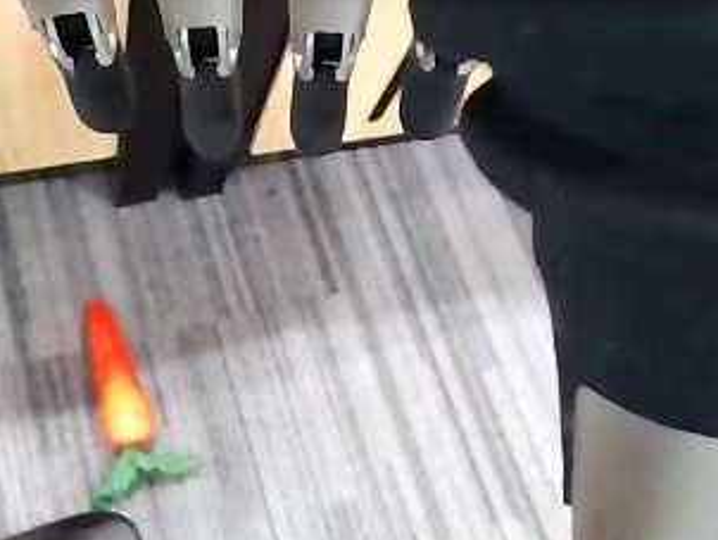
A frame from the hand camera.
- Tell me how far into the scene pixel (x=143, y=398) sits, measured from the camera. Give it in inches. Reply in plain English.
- Pixel (x=143, y=398) appears at a camera distance of 24.7 in.
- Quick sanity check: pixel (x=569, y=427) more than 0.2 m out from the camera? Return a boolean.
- false
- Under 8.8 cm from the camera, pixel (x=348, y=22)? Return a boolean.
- false
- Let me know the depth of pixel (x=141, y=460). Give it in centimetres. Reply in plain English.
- The distance from the camera to pixel (x=141, y=460) is 59.7 cm.
